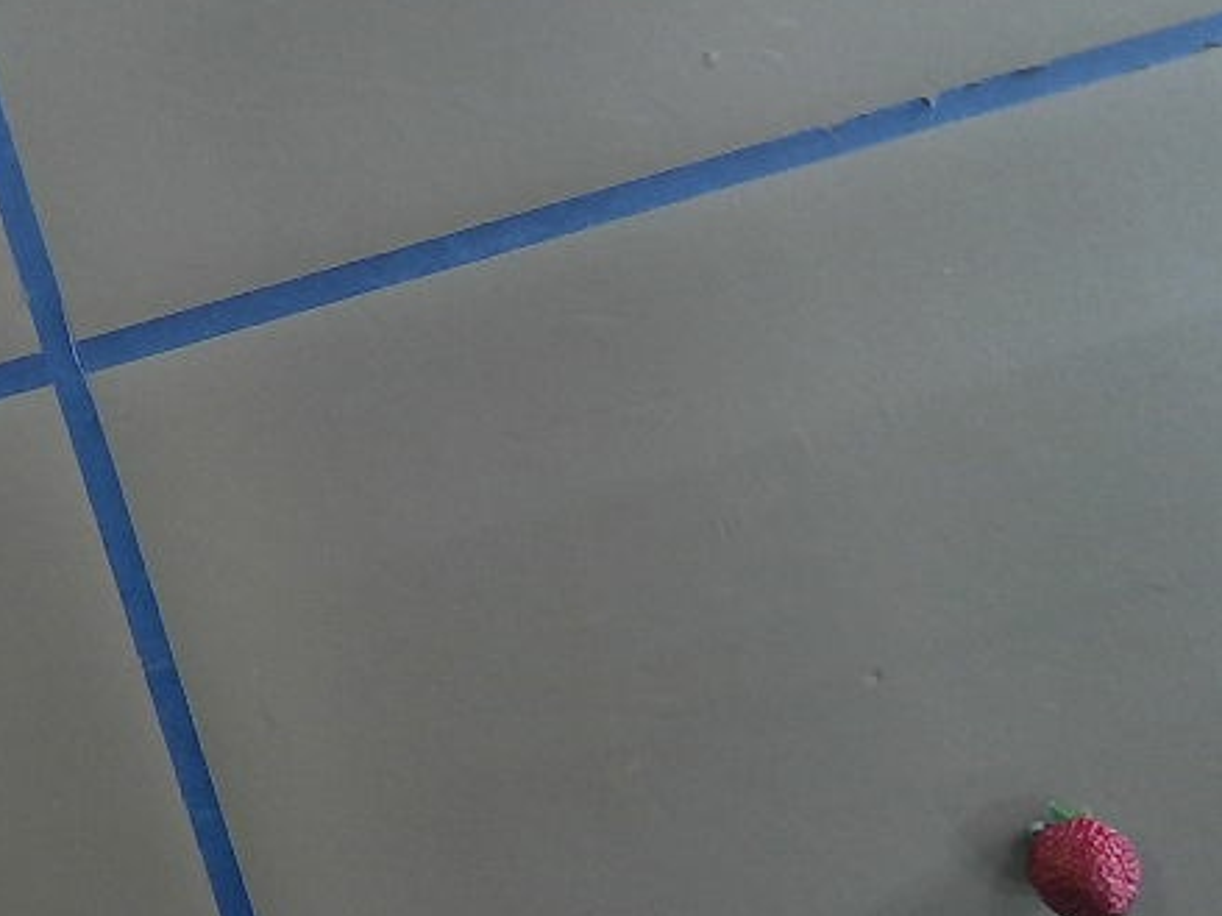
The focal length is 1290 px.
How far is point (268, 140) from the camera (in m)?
0.375
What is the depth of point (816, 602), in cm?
39.0
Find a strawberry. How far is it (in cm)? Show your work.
Pixel: (1084, 872)
Endpoints: (1059, 914), (1103, 824)
Apparent span = √((1103 - 1059)² + (914 - 824)²) = 100 px
Real span ≈ 2.9 cm
Depth = focal length × real span / apparent span = 1290 × 2.9 / 100 = 37.4 cm
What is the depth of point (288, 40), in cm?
37.3
